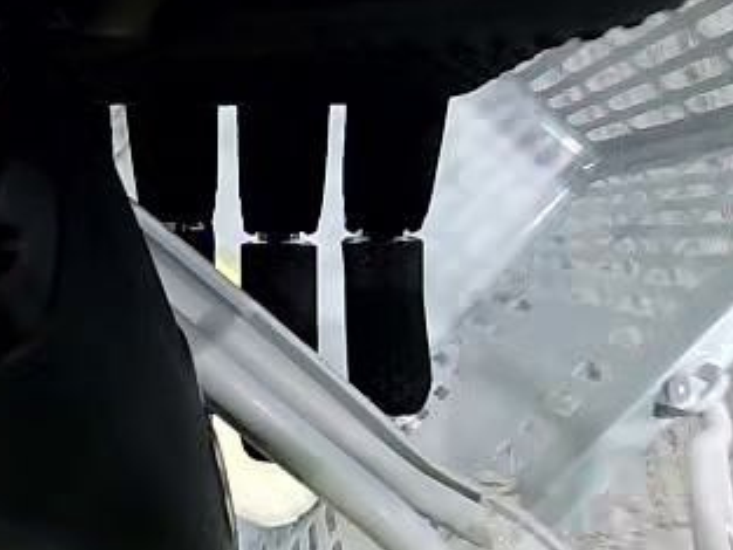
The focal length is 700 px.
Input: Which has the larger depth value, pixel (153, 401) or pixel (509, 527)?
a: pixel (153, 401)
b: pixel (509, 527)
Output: b: pixel (509, 527)
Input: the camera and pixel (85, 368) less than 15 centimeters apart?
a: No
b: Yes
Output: b: Yes
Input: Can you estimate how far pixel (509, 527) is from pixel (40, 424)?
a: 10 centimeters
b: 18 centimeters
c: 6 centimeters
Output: a: 10 centimeters
